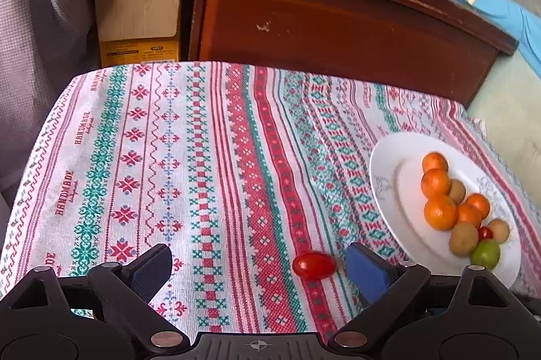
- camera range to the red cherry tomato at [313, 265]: 20 centimetres.
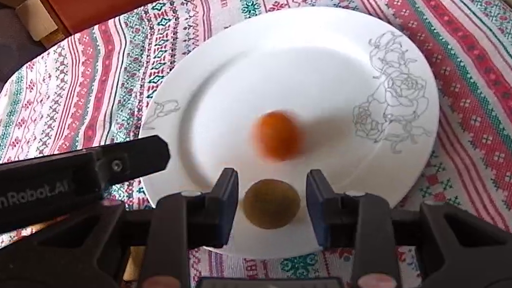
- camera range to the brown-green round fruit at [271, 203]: 14 centimetres.
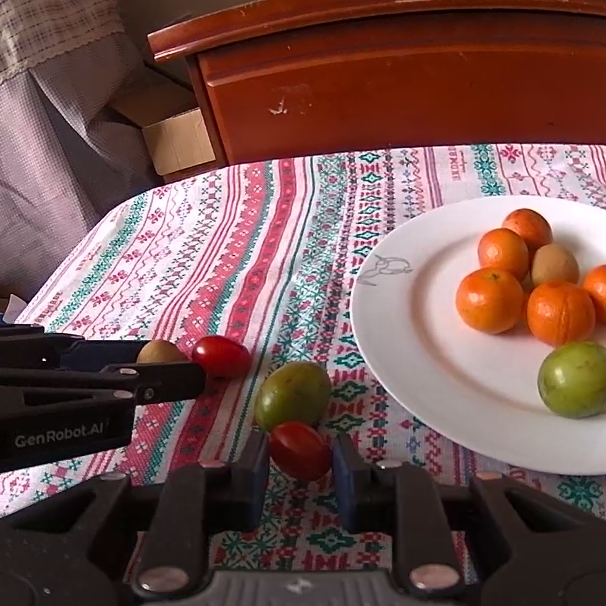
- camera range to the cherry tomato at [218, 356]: 22 centimetres.
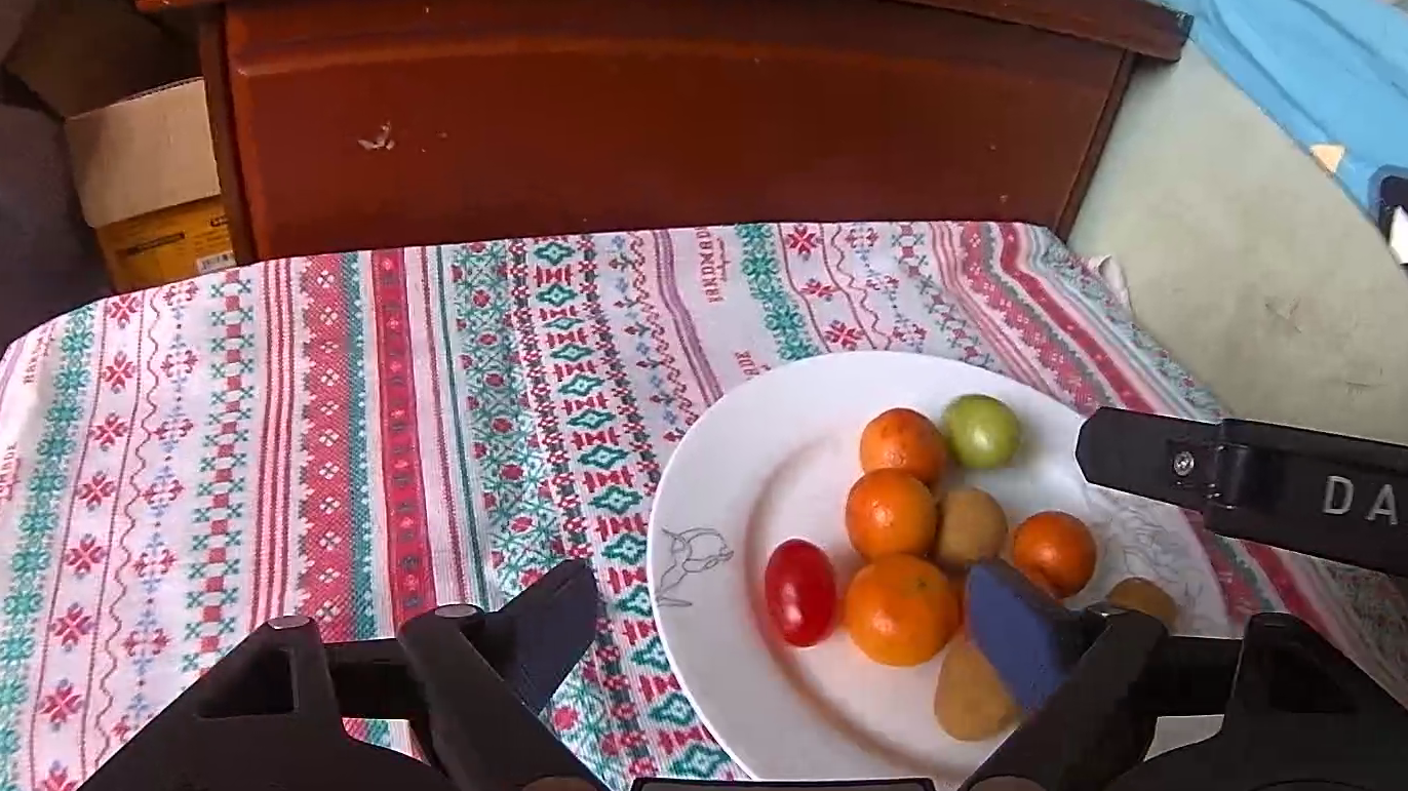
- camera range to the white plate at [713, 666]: 19 centimetres.
